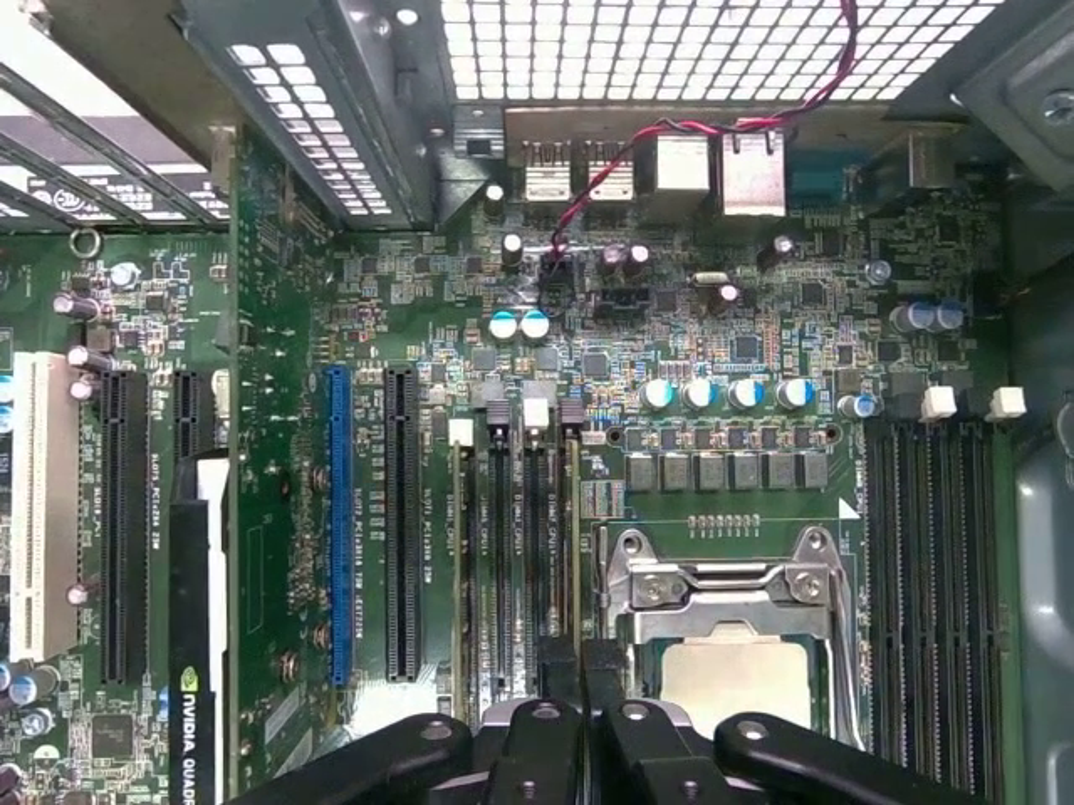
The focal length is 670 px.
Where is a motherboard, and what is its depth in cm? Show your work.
Pixel: (512, 512)
Edge pixels: (66, 472), (1010, 463)
Size in pixels = sqrt((1010 - 66)**2 + (472 - 463)**2) = 944 px
True size ~ 28.3 cm
Depth = focal length * true size / size in pixels = 670 * 28.3 / 944 = 20.1 cm
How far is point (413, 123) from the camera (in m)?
0.163
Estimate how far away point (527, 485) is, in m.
0.197
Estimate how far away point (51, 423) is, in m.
0.185
